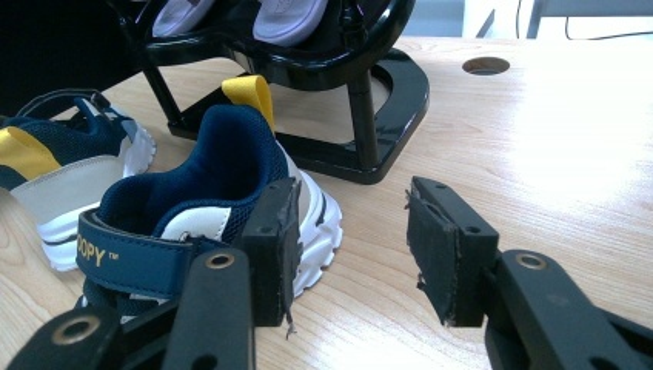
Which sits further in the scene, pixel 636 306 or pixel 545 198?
pixel 545 198

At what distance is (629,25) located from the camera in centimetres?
153.6

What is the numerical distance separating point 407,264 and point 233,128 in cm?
13.1

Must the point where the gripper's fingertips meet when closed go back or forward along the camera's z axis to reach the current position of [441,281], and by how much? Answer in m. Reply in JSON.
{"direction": "back", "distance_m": 0.032}

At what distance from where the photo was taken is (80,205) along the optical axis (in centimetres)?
23.6

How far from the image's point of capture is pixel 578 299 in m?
0.056

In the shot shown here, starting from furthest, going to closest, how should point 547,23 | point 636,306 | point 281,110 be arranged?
point 547,23 → point 281,110 → point 636,306

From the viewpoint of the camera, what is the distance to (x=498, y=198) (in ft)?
0.769

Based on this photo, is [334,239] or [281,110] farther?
[281,110]

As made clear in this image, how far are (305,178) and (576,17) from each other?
1.682 m

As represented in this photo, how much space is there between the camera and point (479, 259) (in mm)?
72

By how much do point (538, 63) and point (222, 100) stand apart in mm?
363

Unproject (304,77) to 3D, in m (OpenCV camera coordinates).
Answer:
(-0.014, -0.068, 0.214)

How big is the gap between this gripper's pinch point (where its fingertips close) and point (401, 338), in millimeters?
102

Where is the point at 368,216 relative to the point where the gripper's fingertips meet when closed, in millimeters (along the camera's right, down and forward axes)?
(22, 17, 130)

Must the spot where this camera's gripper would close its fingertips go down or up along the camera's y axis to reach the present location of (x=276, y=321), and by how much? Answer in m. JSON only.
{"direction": "down", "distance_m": 0.025}

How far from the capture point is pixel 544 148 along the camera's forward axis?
0.262 metres

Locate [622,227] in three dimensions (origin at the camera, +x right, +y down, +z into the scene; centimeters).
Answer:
(17.9, 2.6, 20.0)

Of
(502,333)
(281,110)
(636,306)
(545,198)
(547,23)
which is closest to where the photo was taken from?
(502,333)

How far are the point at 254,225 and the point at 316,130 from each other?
0.272m

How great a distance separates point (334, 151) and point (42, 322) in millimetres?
241

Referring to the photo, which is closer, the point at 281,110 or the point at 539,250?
the point at 539,250

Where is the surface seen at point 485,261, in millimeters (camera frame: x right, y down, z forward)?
(35, 17, 72)

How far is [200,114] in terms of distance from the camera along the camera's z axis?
1.279ft

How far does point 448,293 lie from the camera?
0.249 feet

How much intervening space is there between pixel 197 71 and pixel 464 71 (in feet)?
1.303

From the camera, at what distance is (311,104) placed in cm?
38.5
